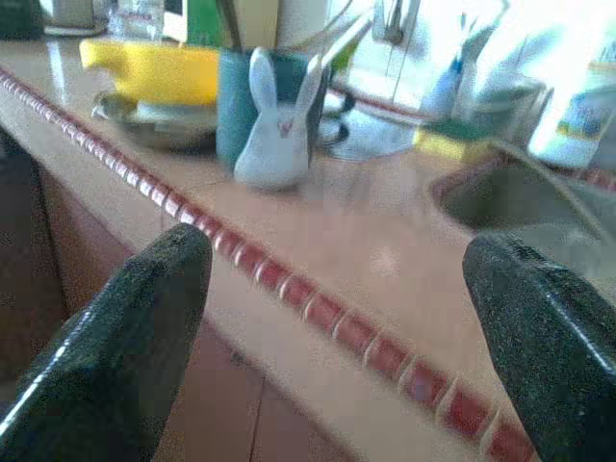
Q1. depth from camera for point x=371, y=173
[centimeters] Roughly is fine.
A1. 38 centimeters.

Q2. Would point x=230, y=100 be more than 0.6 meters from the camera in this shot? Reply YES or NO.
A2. NO.

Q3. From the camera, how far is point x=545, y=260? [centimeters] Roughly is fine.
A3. 8 centimeters.

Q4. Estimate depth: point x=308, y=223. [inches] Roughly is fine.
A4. 11 inches.

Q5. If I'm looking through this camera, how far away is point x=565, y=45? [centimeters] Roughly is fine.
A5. 55 centimeters.

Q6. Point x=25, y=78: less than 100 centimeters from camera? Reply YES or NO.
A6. YES.

